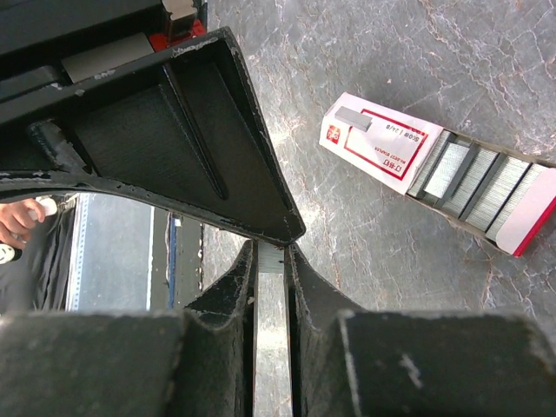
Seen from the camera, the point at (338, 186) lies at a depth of 22.6 cm.
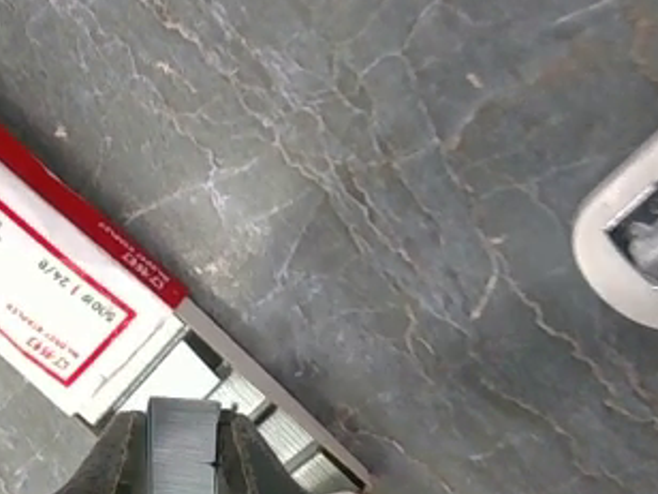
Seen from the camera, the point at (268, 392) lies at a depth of 17.5 cm.
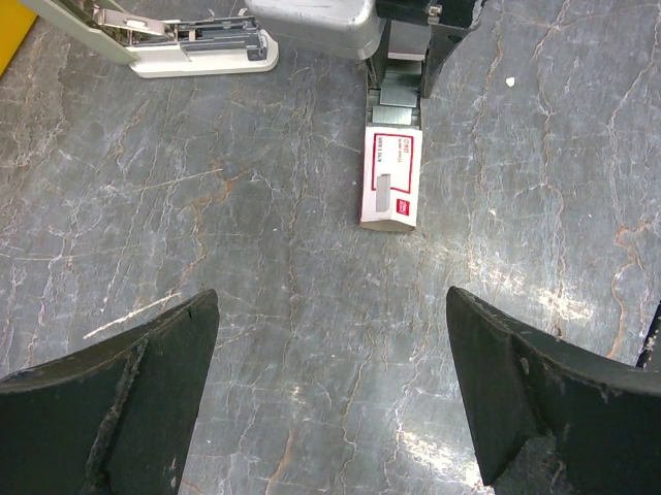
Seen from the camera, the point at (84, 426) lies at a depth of 7.1 cm.
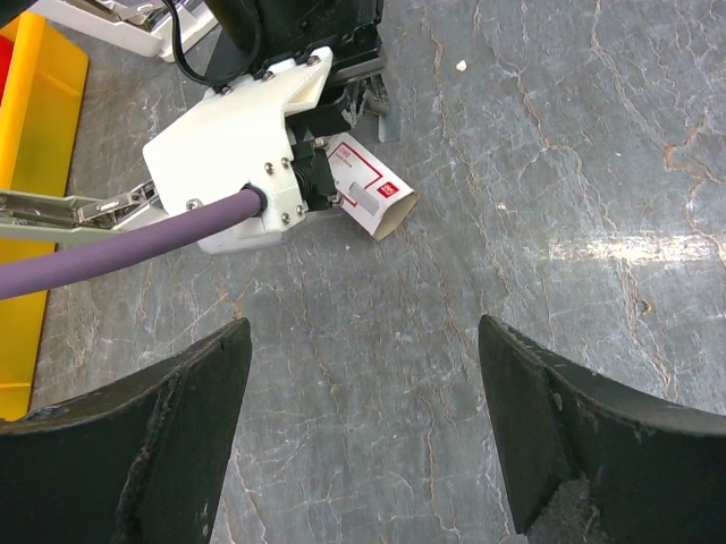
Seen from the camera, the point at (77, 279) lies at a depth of 9.3 cm.
